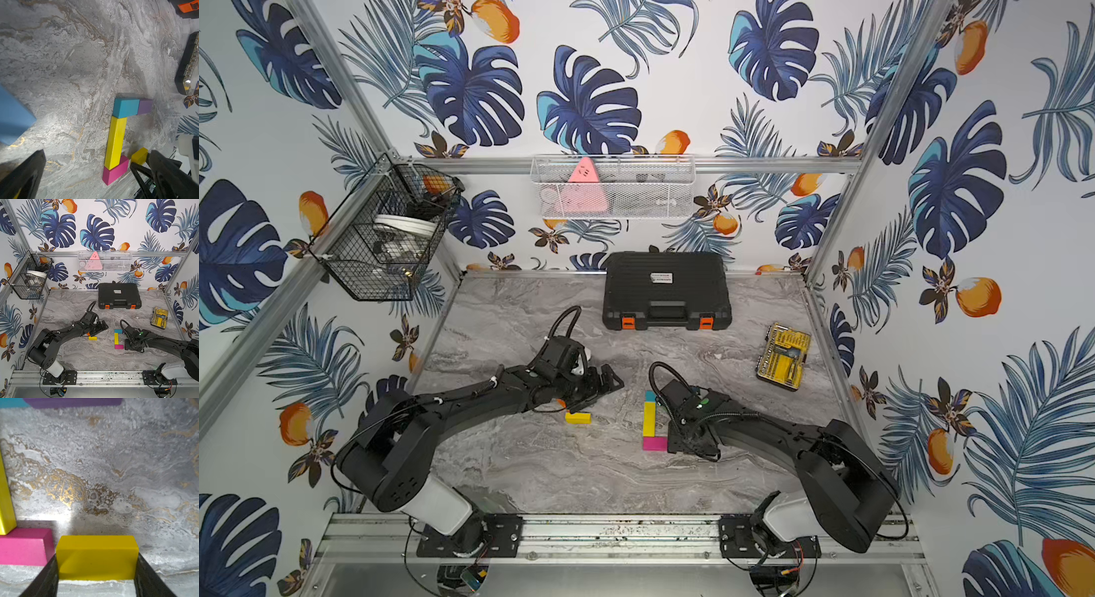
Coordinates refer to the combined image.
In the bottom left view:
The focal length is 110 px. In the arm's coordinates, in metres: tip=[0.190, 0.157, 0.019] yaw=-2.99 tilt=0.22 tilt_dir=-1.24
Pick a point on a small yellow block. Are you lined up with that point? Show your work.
Small yellow block: at (97, 556)
Going straight down, the gripper lands at: (99, 559)
Error right in the image: about -0.001 m
Error up in the image: about 0.010 m
Image right, in the arm's axes = (cos(yaw), sin(yaw)) = (cos(-2.99), sin(-2.99)) = (-0.989, -0.151)
Image up, in the arm's axes = (-sin(yaw), cos(yaw)) = (0.151, -0.989)
Move = error right * image right + error up * image up = -0.001 * (-0.989, -0.151) + 0.010 * (0.151, -0.989) = (0.002, -0.010) m
New position = tip + move = (0.190, 0.157) + (0.002, -0.010) = (0.192, 0.147) m
Length of the move = sqrt(0.002^2 + (-0.010)^2) = 0.010 m
Lined up (within 0.02 m)? 0.010 < 0.02, so yes
